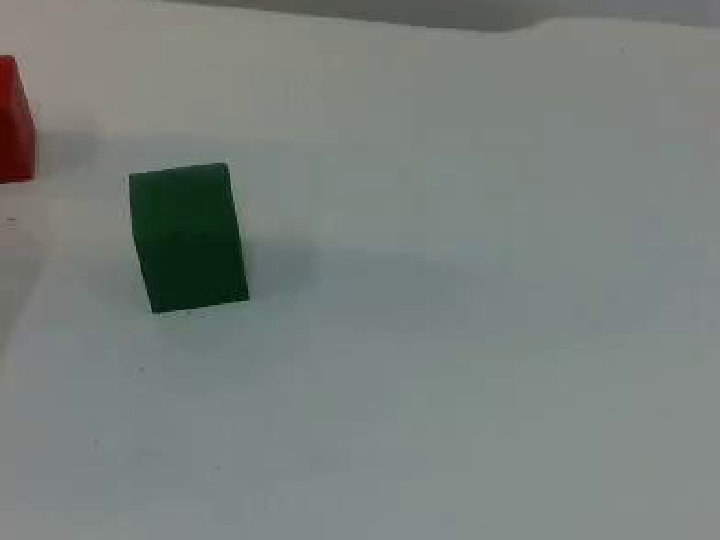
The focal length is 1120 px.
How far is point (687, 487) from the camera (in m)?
0.484
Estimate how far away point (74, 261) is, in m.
0.581
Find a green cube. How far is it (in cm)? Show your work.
Position in the image: (182, 208)
Edges: (176, 169), (197, 305)
Span in the image = √((197 - 176)² + (305 - 169)²) = 138 px
Actual span ≈ 6.6 cm
Depth = focal length · actual span / span in the image = 1120 · 6.6 / 138 = 53.6 cm
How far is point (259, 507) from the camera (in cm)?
47.9
